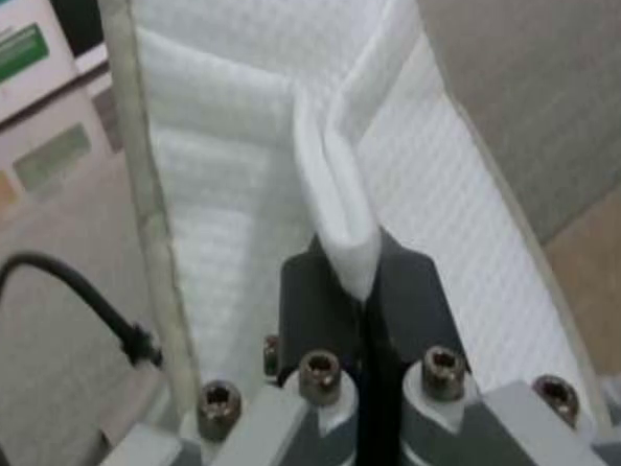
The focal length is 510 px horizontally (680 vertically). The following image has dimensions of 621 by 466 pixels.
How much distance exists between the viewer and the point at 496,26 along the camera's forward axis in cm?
156.5

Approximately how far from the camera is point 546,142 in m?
0.97

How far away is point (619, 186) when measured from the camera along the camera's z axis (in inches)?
30.50

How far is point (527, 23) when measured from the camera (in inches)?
57.64

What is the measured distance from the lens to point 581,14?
4.449 feet

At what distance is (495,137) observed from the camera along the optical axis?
1.06 metres

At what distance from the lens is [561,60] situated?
1.20m

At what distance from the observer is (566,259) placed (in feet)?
2.34

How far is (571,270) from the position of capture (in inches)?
27.35
